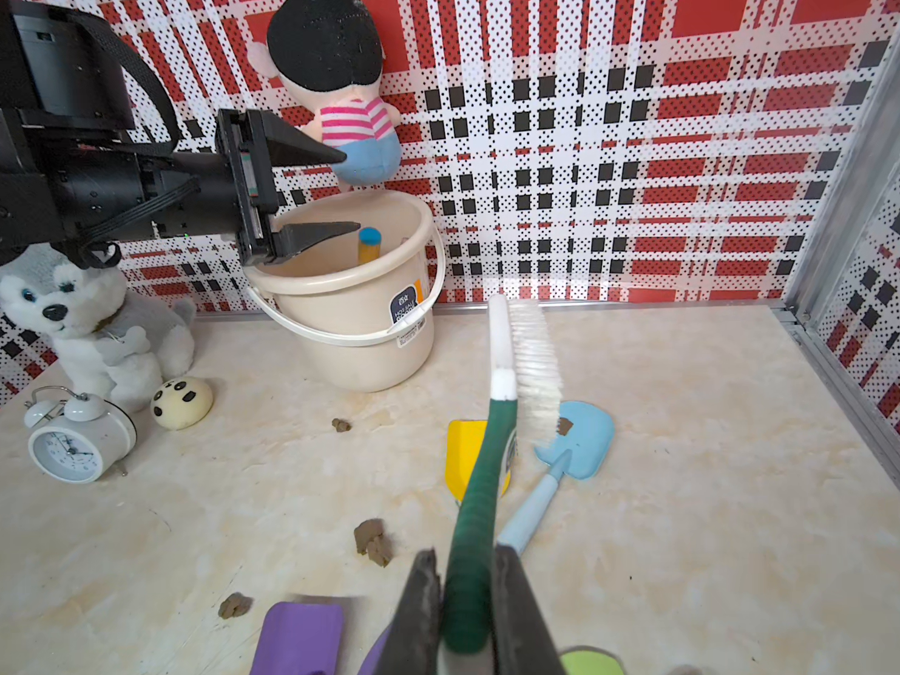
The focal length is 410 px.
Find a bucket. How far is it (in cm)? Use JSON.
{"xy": [355, 309], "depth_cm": 42.0}
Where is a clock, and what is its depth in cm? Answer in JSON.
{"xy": [84, 436], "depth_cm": 43.6}
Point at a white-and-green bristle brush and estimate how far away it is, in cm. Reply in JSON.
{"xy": [525, 369], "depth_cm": 15.9}
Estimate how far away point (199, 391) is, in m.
0.533
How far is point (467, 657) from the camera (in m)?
0.074
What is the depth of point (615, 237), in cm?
60.1
